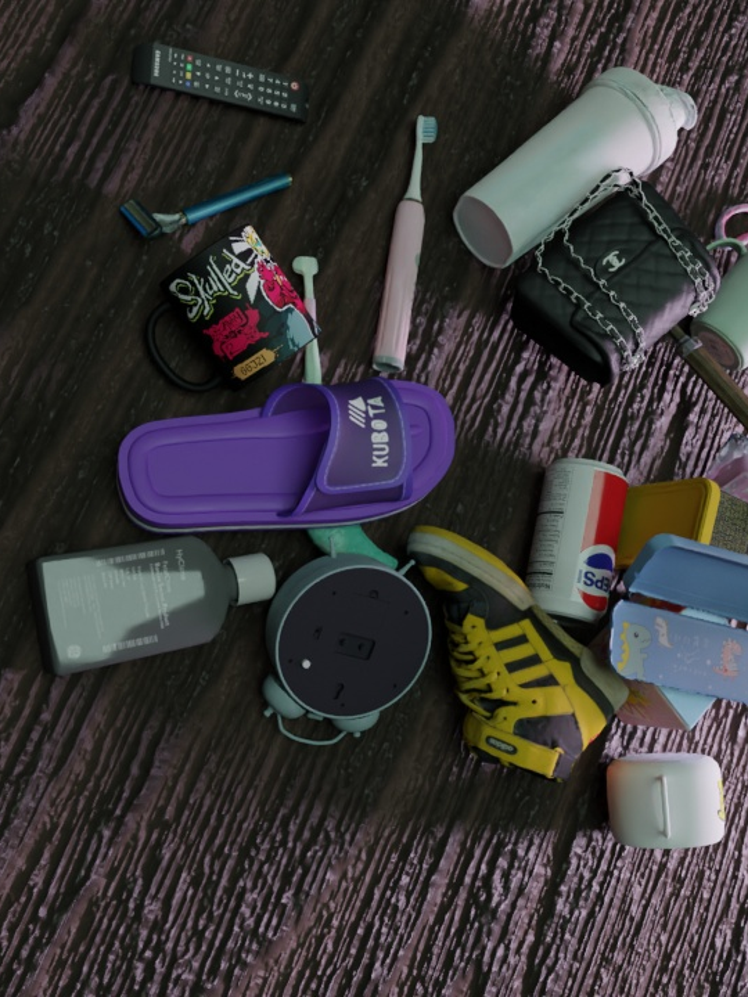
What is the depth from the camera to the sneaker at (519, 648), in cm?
101.2
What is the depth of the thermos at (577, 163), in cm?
109.0
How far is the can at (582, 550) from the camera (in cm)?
106.6
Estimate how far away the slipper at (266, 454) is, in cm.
94.0
